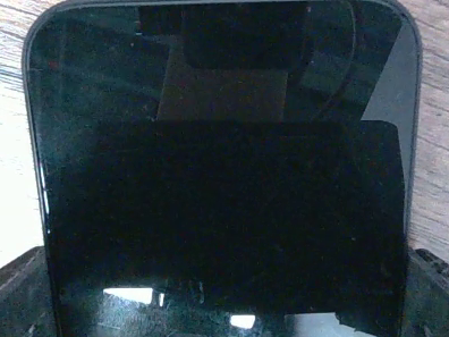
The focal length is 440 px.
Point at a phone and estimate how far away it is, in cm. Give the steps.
Position in the image: (222, 137)
Opposite edges: (39, 189), (409, 189)
Size in pixels = 409 − 39 = 370 px
True size ≈ 7.2 cm
Distance from the camera = focal length × true size / size in pixels = 440 × 7.2 / 370 = 8.6 cm
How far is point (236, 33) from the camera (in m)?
0.079
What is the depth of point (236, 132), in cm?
8.3
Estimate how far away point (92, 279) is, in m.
0.088
